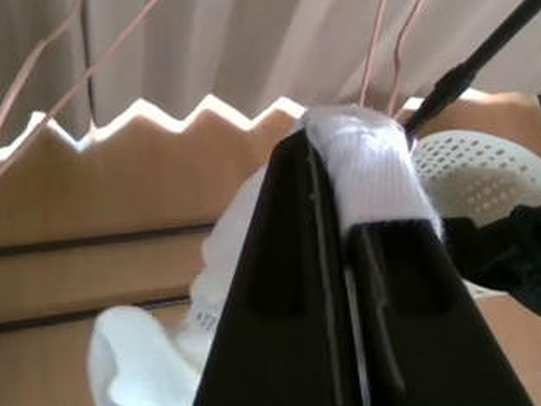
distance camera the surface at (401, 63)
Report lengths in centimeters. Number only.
138.0
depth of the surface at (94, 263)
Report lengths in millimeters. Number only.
1297
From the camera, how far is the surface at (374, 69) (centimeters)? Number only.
140.4
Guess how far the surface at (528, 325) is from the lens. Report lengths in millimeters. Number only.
1510
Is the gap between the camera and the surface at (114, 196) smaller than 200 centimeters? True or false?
True.
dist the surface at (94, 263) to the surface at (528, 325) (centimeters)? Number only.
112.8
